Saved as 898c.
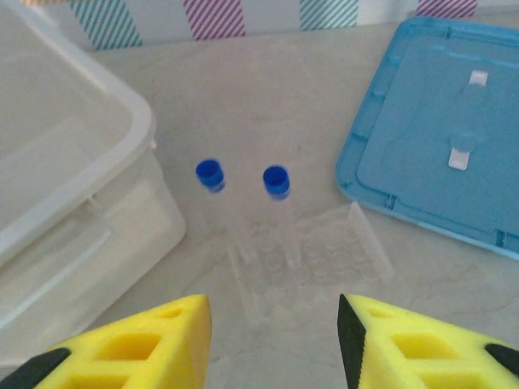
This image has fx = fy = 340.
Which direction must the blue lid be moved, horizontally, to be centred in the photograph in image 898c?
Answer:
left
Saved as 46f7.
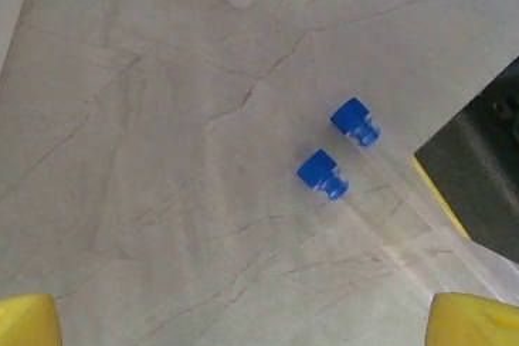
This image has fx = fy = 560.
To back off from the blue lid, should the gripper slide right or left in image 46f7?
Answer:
left
